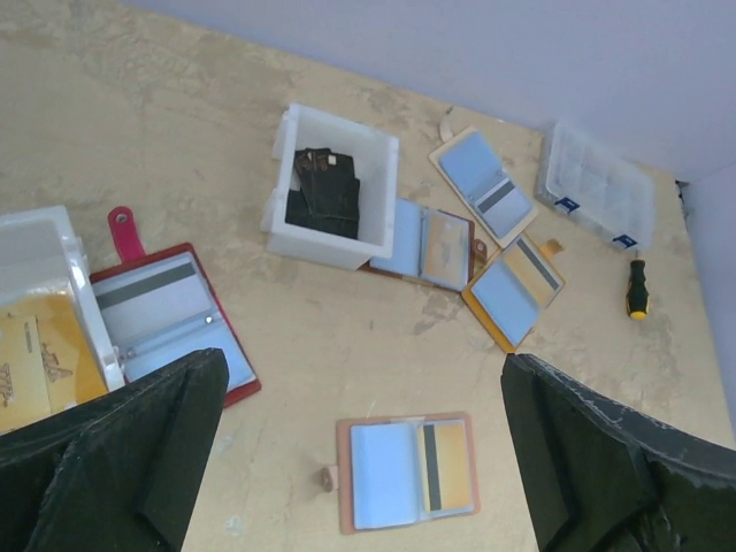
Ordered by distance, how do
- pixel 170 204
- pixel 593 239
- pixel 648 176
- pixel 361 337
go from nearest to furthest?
pixel 170 204 → pixel 361 337 → pixel 593 239 → pixel 648 176

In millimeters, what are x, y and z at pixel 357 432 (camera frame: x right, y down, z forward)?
(-11, 158, 499)

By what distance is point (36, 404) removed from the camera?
39.4 centimetres

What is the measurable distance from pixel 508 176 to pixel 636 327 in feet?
0.991

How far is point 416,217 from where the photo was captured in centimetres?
60.7

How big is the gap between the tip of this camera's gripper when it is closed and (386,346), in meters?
0.404

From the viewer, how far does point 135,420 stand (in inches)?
3.74

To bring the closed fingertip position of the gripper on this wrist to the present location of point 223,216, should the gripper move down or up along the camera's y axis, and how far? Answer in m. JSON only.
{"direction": "up", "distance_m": 0.086}

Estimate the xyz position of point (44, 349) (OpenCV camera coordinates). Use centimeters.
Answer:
(-26.0, 5.9, 40.6)

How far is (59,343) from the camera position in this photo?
412mm

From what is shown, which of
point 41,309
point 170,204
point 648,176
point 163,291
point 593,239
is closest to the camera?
point 41,309

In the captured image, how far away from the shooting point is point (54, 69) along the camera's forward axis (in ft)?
1.603

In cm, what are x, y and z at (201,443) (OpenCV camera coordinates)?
(-4.3, 4.3, 12.9)

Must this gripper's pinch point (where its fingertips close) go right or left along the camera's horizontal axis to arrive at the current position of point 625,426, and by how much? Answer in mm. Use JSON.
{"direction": "right", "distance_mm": 47}

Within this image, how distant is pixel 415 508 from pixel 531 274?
0.334m

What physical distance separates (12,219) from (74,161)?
0.127 meters

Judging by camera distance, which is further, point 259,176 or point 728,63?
point 728,63

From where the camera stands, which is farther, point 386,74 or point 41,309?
point 386,74

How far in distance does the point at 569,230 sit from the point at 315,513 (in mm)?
526

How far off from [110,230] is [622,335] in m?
0.672

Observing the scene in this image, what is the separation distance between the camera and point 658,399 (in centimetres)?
70.6

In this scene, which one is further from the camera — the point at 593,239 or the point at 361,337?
the point at 593,239

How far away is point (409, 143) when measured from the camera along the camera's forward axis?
64.8cm

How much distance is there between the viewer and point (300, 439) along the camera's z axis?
0.480m

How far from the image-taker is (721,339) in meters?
0.835

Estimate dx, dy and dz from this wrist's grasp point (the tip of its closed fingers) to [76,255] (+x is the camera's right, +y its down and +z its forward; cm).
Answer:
(-21.7, -4.0, 23.1)

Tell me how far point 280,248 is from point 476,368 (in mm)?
271
